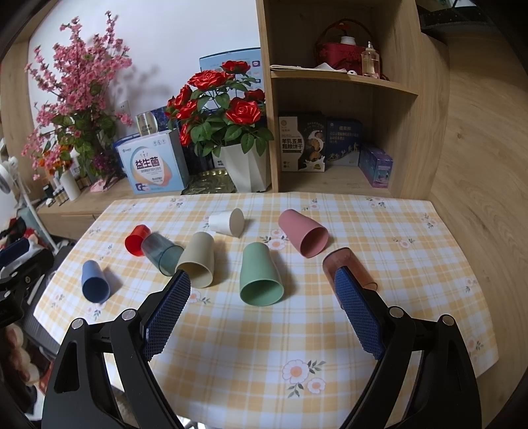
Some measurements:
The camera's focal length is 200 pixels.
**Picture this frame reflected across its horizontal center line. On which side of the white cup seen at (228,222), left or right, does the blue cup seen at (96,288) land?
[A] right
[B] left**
B

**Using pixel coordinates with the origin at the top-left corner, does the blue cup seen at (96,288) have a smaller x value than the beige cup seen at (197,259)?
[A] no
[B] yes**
B

